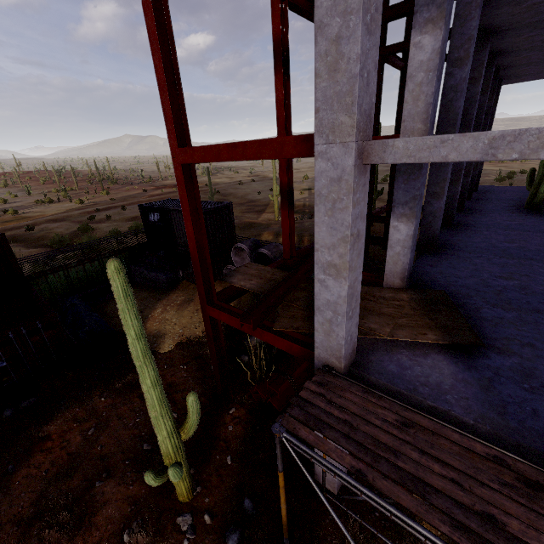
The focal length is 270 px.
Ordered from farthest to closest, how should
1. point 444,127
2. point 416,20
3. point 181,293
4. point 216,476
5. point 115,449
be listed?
point 181,293, point 444,127, point 115,449, point 216,476, point 416,20

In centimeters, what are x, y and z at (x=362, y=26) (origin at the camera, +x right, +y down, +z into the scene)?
(103, -278, 308)

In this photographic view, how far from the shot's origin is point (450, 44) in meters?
8.38

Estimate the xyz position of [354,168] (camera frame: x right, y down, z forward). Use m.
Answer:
(1.11, -1.39, 3.67)

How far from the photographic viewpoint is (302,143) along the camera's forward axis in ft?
13.5

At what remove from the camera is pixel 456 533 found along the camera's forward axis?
280 cm

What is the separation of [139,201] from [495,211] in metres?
72.2

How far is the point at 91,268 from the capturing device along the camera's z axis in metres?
17.7

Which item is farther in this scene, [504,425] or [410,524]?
[504,425]

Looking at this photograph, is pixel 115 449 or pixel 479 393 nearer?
pixel 479 393

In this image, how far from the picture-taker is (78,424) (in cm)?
885

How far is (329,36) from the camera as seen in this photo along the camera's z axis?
3.29 meters

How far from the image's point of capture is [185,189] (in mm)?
6363

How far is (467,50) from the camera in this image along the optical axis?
820cm

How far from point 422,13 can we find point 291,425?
8275 millimetres

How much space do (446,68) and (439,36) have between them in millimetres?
4040

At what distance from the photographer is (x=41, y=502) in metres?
6.84

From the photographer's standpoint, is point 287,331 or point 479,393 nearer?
point 479,393

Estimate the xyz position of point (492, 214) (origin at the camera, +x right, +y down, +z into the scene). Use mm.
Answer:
(12335, -3209, 15211)

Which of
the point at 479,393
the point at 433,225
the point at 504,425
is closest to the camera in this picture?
the point at 504,425

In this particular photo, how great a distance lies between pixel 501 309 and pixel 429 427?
15.5 feet

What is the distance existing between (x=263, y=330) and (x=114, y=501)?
18.3 feet

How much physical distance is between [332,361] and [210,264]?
411 cm
